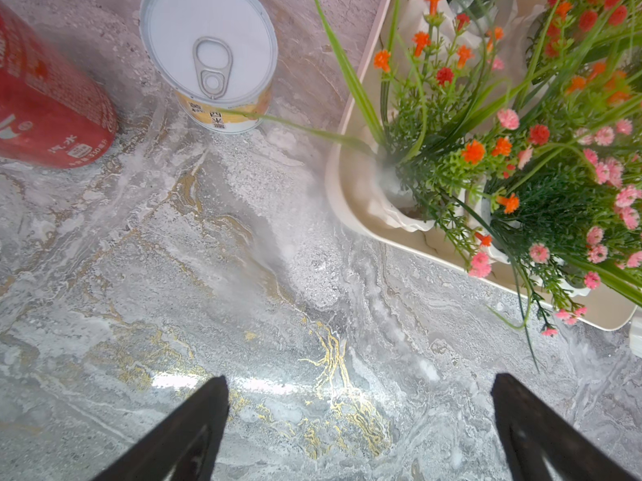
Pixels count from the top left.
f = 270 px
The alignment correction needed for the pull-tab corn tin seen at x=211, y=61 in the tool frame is 9.2 cm to the left and 10.0 cm up.
